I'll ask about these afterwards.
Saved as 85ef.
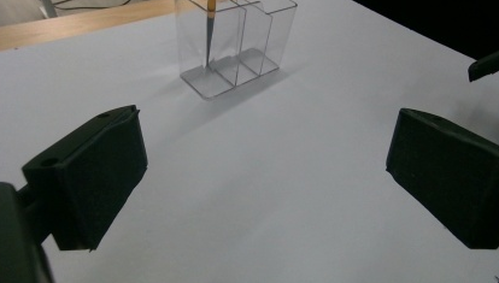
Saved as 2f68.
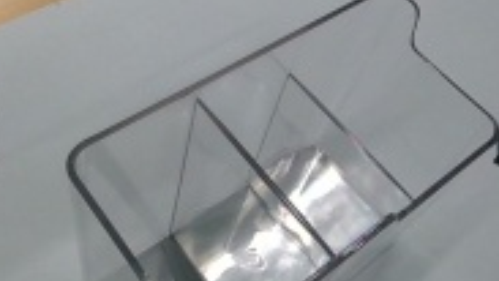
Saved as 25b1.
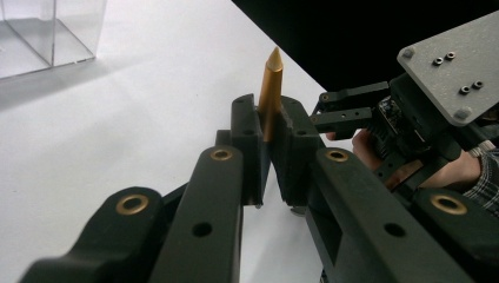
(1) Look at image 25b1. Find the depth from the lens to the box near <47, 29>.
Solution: 182 millimeters
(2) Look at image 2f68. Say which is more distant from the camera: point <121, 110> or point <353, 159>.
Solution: point <121, 110>
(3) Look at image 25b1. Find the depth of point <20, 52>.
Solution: 181 millimeters
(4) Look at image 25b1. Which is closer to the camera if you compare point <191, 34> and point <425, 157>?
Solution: point <425, 157>
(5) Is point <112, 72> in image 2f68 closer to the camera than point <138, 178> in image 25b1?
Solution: no
